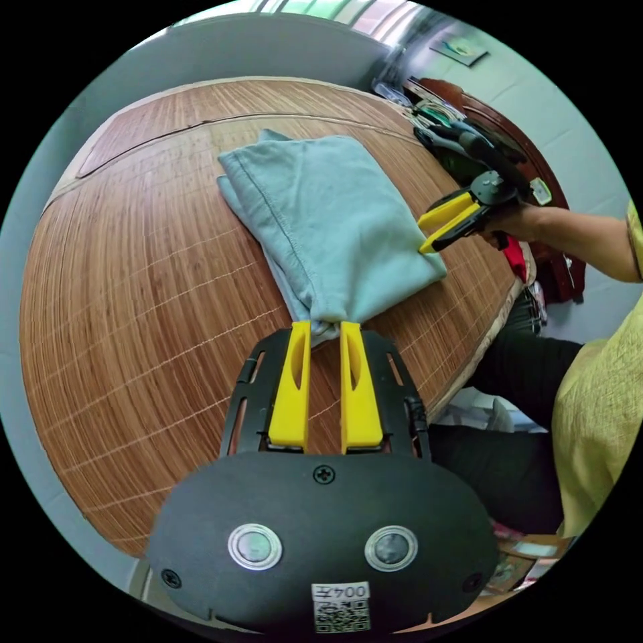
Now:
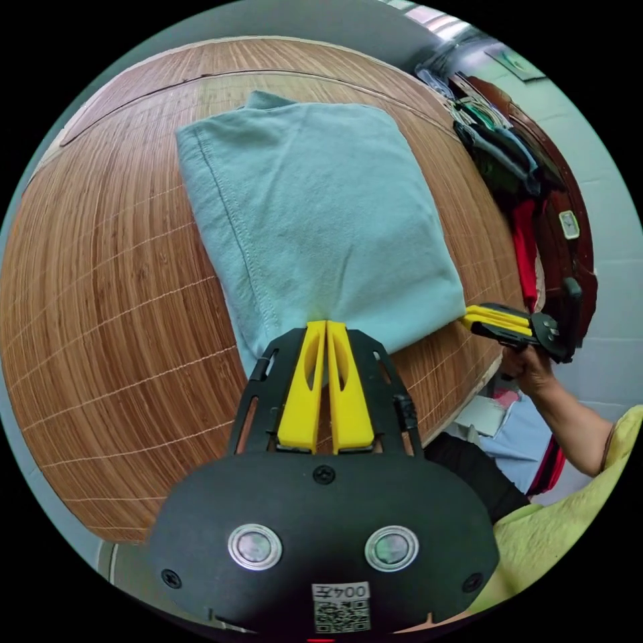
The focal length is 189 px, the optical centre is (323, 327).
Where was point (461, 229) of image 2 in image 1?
hidden
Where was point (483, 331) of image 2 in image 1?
moved
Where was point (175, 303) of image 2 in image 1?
[227, 282]
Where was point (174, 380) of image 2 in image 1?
[228, 340]
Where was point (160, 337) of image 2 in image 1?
[215, 308]
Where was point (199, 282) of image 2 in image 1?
[245, 267]
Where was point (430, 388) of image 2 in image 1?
[436, 339]
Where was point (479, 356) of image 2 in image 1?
[476, 316]
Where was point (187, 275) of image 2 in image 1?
[235, 263]
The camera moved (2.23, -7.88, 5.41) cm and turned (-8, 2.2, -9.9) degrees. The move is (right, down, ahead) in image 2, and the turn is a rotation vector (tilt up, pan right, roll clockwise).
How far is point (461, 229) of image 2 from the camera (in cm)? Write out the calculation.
Same point in image 1: hidden, so can't triangulate
Depth by eye ~ 31.2 cm
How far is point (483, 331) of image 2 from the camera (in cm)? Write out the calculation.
Same point in image 1: it moved, so can't triangulate
Depth by eye ~ 21.1 cm
